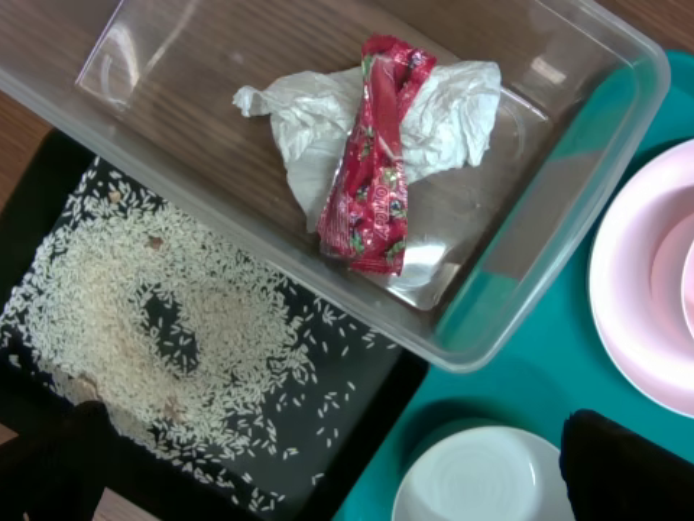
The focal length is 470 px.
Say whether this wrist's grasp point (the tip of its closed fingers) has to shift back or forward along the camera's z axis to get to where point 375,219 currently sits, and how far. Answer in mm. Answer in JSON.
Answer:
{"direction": "forward", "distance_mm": 173}

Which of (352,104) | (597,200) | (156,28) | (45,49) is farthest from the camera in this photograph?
(156,28)

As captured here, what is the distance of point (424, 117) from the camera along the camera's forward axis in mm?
270

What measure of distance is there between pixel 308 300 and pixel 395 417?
0.097 m

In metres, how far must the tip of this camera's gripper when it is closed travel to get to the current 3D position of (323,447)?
0.249

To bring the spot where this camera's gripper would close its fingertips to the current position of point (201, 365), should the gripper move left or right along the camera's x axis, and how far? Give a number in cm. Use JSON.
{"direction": "left", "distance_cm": 9.7}

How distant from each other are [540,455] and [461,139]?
0.216 metres

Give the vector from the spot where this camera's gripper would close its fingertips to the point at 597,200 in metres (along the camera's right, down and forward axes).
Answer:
(0.121, -0.063, 0.128)

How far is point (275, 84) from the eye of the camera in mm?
262

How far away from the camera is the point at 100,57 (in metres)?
0.313

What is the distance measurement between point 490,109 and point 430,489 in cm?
25.3

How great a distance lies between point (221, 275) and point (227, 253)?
15mm

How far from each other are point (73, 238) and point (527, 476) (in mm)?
350

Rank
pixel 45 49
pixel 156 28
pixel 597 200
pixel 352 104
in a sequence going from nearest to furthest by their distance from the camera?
pixel 597 200 → pixel 352 104 → pixel 45 49 → pixel 156 28

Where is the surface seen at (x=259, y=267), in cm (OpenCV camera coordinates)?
(-5.9, 0.4, 31.8)

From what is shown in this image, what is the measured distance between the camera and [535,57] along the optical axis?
318 millimetres

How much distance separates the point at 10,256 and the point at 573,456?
34.1 cm

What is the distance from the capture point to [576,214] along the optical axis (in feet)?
0.741

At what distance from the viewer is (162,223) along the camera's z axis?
0.314m

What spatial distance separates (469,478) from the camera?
1.061 ft

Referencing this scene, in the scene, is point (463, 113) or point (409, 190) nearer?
point (463, 113)

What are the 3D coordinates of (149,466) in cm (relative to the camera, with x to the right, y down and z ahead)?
(-13.7, 14.3, 32.1)

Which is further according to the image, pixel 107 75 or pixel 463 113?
pixel 107 75

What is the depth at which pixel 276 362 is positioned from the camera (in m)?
0.321

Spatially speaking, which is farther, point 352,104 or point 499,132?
point 499,132

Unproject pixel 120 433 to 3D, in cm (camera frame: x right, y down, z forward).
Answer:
(-15.7, 12.0, 32.1)

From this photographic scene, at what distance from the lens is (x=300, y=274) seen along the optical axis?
0.226 meters
